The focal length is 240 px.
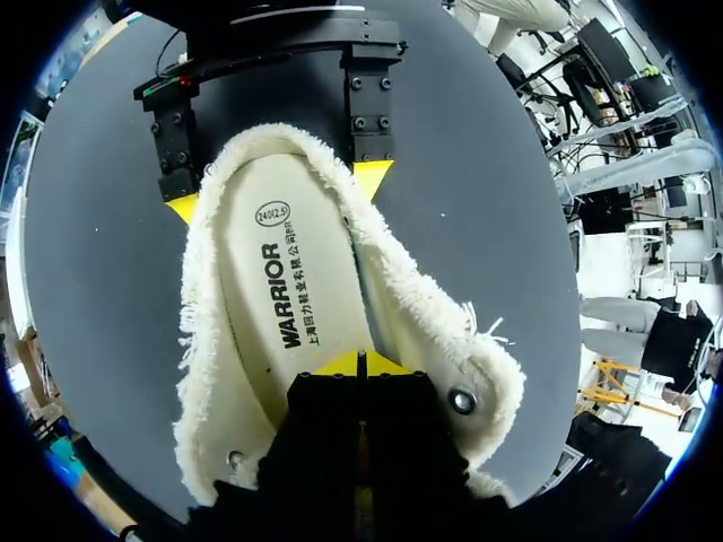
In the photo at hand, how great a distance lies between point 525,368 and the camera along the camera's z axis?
7.03 inches

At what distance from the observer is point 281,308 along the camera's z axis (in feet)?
0.331

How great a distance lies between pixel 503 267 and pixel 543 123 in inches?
44.73

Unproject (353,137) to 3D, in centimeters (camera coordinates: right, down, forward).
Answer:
(-0.5, -5.9, 9.9)

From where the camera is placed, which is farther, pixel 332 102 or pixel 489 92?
pixel 489 92

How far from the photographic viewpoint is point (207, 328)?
0.208 feet

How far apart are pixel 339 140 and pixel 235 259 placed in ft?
0.314

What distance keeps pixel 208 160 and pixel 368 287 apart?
0.417 feet

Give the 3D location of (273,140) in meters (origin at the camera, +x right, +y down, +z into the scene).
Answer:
(-0.040, -0.055, 0.090)

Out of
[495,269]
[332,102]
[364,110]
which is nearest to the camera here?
[364,110]

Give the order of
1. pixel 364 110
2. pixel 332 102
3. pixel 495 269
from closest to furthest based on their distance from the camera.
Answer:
pixel 364 110 → pixel 332 102 → pixel 495 269

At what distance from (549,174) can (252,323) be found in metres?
0.287

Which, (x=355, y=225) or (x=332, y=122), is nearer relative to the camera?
(x=355, y=225)

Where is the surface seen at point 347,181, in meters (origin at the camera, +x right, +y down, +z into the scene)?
(-0.007, -0.036, 0.096)

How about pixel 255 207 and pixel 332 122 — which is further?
pixel 332 122

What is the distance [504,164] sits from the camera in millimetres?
165

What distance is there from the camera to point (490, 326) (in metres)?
0.164

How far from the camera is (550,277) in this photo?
7.15 inches

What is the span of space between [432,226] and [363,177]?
0.061m

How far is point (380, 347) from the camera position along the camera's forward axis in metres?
0.105

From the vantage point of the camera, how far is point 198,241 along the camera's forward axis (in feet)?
0.250

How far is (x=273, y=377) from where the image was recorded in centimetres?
9.7

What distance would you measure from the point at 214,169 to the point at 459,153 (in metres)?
0.159
